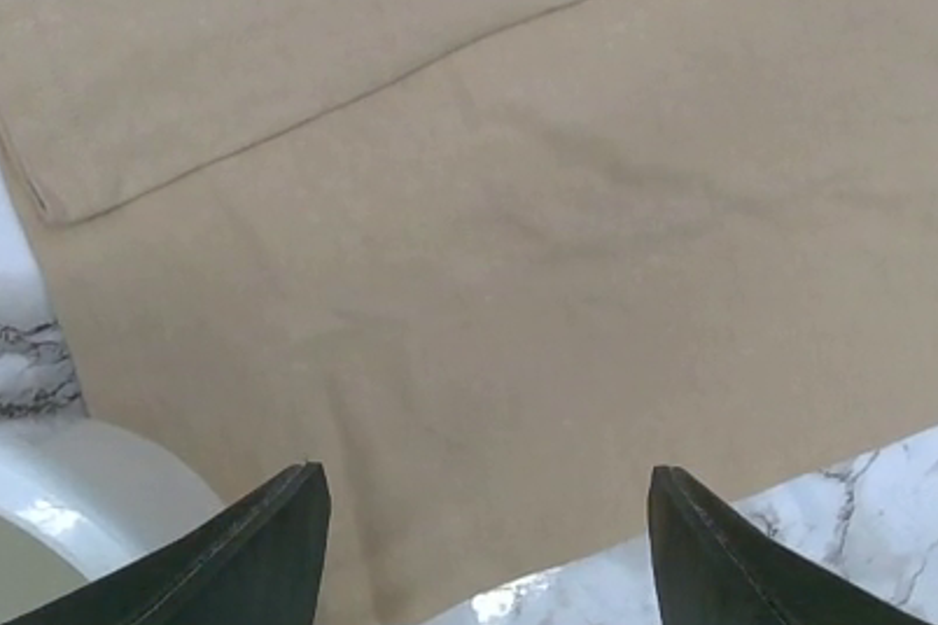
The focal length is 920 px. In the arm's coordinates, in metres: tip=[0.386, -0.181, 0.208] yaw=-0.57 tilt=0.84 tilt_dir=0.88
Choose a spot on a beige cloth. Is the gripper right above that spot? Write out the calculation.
Beige cloth: pixel (509, 157)
Spot straight below the gripper: (431, 403)
Offset right in the image ≈ 0.028 m
Offset up in the image ≈ 0.088 m
Image right, in the arm's axes = (cos(yaw), sin(yaw)) = (cos(-0.57), sin(-0.57)) = (0.842, -0.540)
Image up, in the arm's axes = (-sin(yaw), cos(yaw)) = (0.540, 0.842)
Move = offset right * image right + offset up * image up = 0.028 * (0.842, -0.540) + 0.088 * (0.540, 0.842) = (0.071, 0.059) m
New position = tip + move = (0.386, -0.181) + (0.071, 0.059) = (0.457, -0.122) m
Length of the move = sqrt(0.071^2 + 0.059^2) = 0.092 m
Lined up (within 0.02 m)? 0.092 >= 0.02, so no
